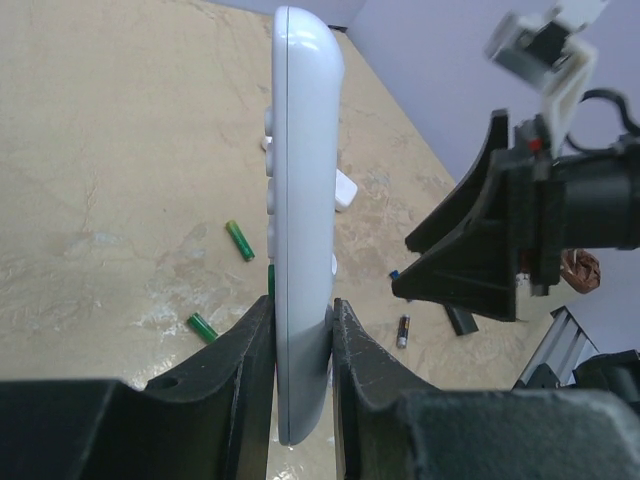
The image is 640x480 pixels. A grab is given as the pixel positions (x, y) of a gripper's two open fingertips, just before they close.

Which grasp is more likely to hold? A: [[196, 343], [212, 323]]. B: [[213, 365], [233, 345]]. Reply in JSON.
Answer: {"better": "A", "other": "misses"}

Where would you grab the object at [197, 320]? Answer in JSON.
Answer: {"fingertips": [[184, 339], [212, 315]]}

